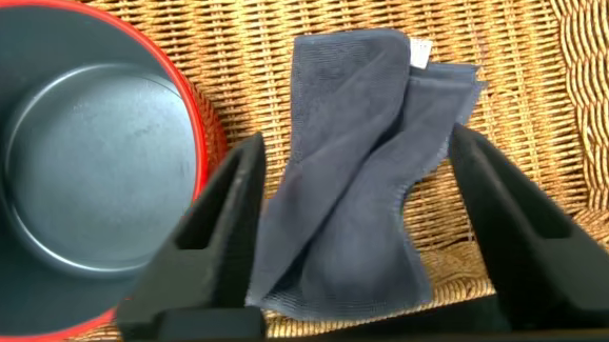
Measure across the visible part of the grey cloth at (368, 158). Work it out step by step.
Actual size ≈ 16.2 cm
Opposite edges: (336, 320), (394, 31)
Size in the image = √((394 − 336)² + (320 − 31)²) = 295 px
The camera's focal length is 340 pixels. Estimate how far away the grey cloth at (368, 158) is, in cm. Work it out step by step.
Distance = focal length × actual size / size in the image = 340 × 16.2 / 295 = 18.7 cm
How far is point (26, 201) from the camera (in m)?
0.201
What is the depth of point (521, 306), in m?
0.079
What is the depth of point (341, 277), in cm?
16.9
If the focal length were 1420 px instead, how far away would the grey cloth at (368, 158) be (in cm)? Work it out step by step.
Distance = focal length × actual size / size in the image = 1420 × 16.2 / 295 = 78.0 cm
